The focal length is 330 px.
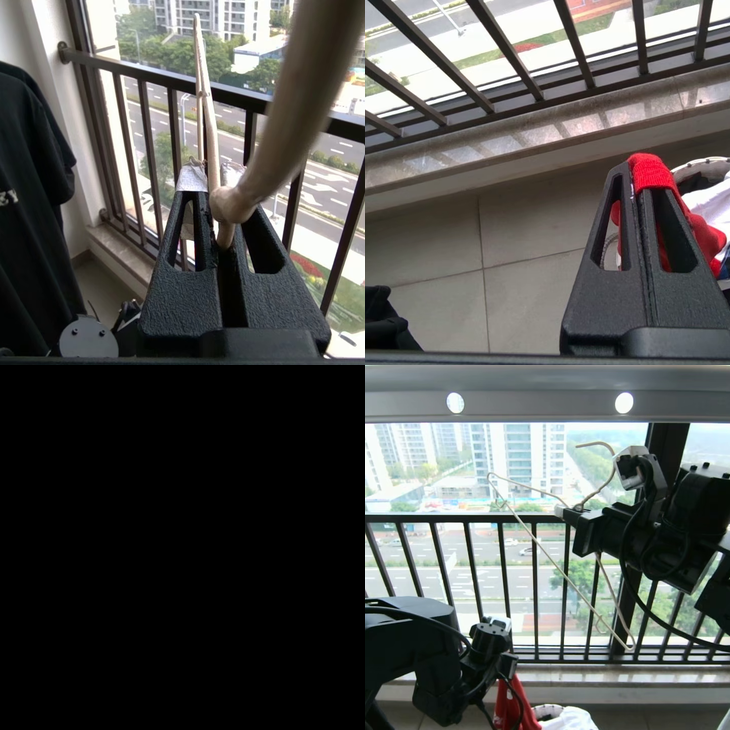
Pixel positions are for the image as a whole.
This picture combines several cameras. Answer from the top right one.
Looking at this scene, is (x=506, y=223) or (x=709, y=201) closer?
(x=709, y=201)

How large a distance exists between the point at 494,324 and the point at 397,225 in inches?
19.49

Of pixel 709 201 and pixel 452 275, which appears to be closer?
pixel 709 201

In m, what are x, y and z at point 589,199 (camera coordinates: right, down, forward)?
(0.142, 0.058, 1.107)

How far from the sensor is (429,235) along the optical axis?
123.2cm

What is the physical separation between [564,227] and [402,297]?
1.965 feet

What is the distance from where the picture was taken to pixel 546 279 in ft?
3.60

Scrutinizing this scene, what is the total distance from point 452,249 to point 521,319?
0.34 m

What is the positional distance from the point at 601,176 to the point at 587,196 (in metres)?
0.08

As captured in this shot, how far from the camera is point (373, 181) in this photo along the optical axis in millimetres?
1050

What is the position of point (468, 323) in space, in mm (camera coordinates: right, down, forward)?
(-250, 458, 1129)

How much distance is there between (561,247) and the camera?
1108mm

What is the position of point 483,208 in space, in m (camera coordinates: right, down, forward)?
(-0.212, 0.091, 1.199)

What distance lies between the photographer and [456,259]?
118.8cm

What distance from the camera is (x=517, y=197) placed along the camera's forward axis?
46.30 inches

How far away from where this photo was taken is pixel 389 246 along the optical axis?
126.5 centimetres

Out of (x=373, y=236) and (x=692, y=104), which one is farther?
(x=373, y=236)

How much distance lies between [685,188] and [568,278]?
1.641 feet

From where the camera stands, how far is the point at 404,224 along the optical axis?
49.71 inches

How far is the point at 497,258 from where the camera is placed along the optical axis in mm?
1154

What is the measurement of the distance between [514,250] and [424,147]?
422 mm
